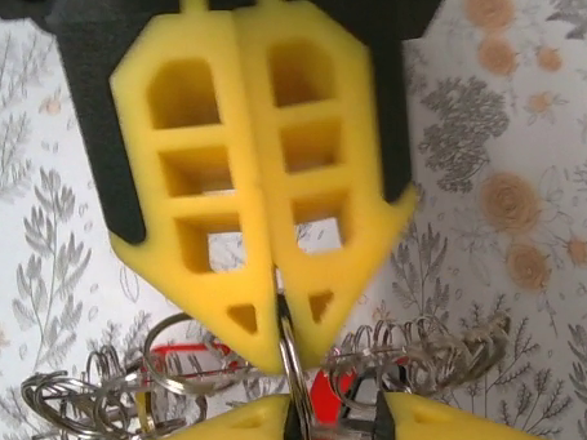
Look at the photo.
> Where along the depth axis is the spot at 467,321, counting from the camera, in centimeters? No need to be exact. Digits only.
28
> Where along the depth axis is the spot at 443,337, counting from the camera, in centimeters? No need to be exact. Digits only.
27
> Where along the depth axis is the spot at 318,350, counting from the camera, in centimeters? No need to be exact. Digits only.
9
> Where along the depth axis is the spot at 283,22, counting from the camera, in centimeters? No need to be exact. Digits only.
8
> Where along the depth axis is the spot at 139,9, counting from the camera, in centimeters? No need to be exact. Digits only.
8
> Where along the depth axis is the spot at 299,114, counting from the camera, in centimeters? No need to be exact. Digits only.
8
